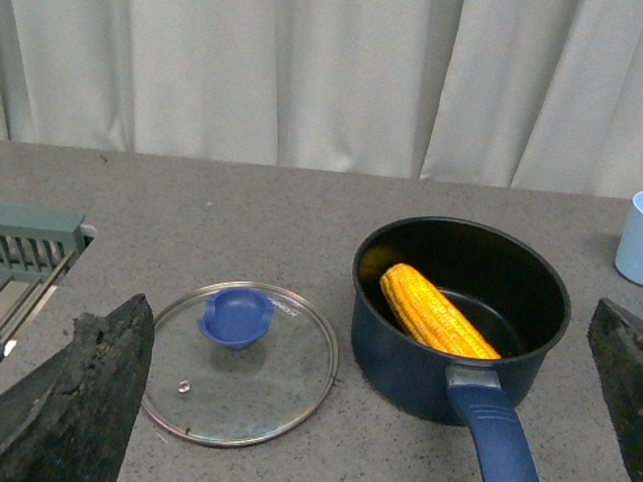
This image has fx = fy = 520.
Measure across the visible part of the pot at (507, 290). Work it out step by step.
Real size: about 13.2 cm
Edge pixels: (361, 368), (536, 372)
Size in pixels = sqrt((536 - 361)^2 + (372 - 368)^2) = 175 px
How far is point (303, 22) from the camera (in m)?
0.625
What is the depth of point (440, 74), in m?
0.638
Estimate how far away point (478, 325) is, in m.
0.481
